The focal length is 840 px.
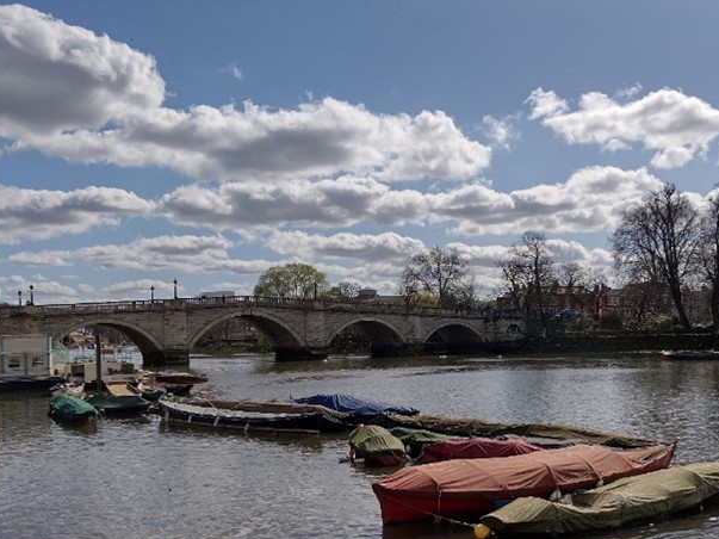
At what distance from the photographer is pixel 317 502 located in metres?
17.9

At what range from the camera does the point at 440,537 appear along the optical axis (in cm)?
1476

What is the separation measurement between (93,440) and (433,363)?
172 feet

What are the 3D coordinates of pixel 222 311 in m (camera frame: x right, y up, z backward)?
(-12.18, -3.77, -73.77)

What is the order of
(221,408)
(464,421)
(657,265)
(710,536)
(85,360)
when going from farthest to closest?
1. (657,265)
2. (85,360)
3. (221,408)
4. (464,421)
5. (710,536)

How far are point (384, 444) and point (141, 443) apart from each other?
968 cm

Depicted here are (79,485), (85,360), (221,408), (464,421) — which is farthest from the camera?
(85,360)

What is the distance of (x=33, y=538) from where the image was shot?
15031 millimetres

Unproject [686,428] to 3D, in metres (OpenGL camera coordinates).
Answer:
(11.21, -5.47, -28.94)

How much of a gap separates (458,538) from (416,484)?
132 cm

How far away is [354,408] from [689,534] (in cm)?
1717

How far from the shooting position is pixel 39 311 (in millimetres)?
62341

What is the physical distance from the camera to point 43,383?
4820 cm

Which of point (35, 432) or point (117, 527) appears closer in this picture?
point (117, 527)

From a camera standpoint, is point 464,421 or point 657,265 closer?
point 464,421

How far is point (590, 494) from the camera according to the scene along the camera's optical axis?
50.7ft

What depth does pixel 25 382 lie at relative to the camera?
47458mm

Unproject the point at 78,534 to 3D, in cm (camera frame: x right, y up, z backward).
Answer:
(-522, -492, -1528)

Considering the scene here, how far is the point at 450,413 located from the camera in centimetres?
3604

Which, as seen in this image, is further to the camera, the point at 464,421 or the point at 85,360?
the point at 85,360

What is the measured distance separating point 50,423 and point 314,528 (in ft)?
70.7

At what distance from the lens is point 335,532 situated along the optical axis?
15.3 m

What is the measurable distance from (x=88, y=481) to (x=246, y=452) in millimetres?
5595
